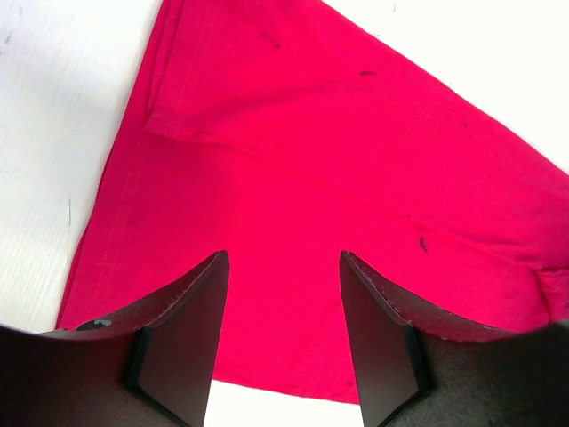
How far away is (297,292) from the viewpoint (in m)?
0.296

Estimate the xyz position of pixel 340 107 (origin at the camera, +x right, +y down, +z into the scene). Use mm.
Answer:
(44, -90, 281)

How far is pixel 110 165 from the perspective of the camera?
0.759 feet

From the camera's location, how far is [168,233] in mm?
251

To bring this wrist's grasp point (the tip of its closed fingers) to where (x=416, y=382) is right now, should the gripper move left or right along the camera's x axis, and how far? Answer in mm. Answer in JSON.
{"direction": "right", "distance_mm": 25}

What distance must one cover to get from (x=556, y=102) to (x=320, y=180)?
0.285m

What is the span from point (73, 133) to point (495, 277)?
0.414 m

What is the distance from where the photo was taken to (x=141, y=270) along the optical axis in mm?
248

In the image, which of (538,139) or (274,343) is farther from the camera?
(538,139)

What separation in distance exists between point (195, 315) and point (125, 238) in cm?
16.9

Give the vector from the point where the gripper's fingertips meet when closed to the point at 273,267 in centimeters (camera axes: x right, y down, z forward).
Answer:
(-0.9, 2.2, 13.4)

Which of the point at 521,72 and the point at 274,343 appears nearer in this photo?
the point at 274,343

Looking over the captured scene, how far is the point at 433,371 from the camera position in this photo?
0.182ft

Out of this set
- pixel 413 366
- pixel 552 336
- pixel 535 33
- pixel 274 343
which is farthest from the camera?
pixel 535 33

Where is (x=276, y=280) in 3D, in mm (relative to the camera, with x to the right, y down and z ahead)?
(-8, 50, 287)

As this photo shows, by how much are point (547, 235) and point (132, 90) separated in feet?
1.465

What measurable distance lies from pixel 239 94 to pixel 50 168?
5.28 inches

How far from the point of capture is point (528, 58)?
1.121 feet

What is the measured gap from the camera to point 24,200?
0.218 meters

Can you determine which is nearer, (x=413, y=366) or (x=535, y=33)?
(x=413, y=366)

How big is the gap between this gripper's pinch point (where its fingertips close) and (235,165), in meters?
0.130

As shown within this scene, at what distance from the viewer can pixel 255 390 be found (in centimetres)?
29.9

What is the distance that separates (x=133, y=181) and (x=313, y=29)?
6.80 inches

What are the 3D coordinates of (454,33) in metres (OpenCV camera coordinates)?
(0.150, -0.165, 0.307)

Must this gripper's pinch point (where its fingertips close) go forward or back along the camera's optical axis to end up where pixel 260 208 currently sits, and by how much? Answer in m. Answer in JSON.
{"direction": "forward", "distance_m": 0.123}

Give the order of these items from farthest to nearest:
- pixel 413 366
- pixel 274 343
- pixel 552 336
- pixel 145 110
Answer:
pixel 274 343 > pixel 145 110 > pixel 413 366 > pixel 552 336

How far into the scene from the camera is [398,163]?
30.9cm
